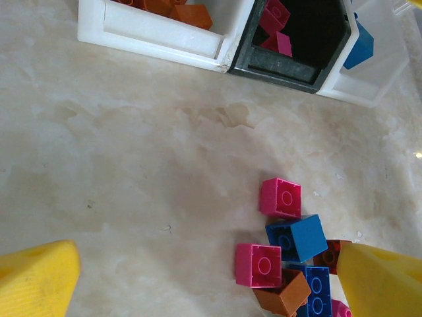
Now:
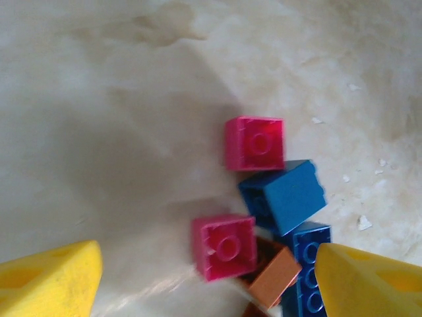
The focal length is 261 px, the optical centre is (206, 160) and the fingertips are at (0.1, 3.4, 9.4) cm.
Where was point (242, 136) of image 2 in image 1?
[277, 190]
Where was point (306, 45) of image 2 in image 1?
[310, 143]
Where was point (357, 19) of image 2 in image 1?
[340, 134]
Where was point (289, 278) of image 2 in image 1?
[303, 296]
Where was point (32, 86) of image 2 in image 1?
[157, 135]
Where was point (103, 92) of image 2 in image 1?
[194, 147]
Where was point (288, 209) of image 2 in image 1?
[304, 245]
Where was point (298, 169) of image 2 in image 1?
[310, 218]
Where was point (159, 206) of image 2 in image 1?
[216, 230]
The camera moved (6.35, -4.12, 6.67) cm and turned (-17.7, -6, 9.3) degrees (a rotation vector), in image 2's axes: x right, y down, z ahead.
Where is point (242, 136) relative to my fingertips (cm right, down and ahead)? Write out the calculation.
Match in image 1: (277, 190)
Lens distortion: small
Corrected for the turn = (277, 190) rotated by (17.7, 6, -9.3) degrees = (307, 93)
Disparity in x = 307 - 242 = 65 px
Pixels from centre = 307 - 206 = 101 px
Depth = (focal length · move right - pixels from centre · move ahead) / disparity = (261 · 6.35 - 101 · 6.67) / 65 = (1657.35 - 673.67) / 65 = 983.68 / 65 = 15.1 cm
Right of the camera = (x - centre x) · depth / focal length = (242 - 206) · 15.1 / 261 = 2.1 cm
Down from the camera = (y - centre y) · depth / focal length = (136 - 160) · 15.1 / 261 = -1.4 cm
Offset = (right, down, depth) - fingertips = (2.1, -1.4, 15.1) - (0.1, 3.4, 9.4) = (2.0, -4.8, 5.7) cm
Is that point where the fingertips would close? no
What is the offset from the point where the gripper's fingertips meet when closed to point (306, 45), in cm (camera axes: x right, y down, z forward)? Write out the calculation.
Match in image 1: (310, 143)
Lens distortion: small
Corrected for the turn = (310, 143) rotated by (17.7, 6, -9.3) degrees = (342, 33)
Disparity in x = 342 - 306 = 36 px
Pixels from centre = 342 - 206 = 136 px
Depth = (focal length · move right - pixels from centre · move ahead) / disparity = (261 · 6.35 - 136 · 6.67) / 36 = (1657.35 - 907.12) / 36 = 750.23 / 36 = 20.8 cm
Right of the camera ≈ 8.1 cm
Down from the camera ≈ -9.4 cm
Offset = (right, down, depth) - fingertips = (8.1, -9.4, 20.8) - (0.1, 3.4, 9.4) = (8.0, -12.8, 11.4) cm
Is that point where the fingertips would close? no
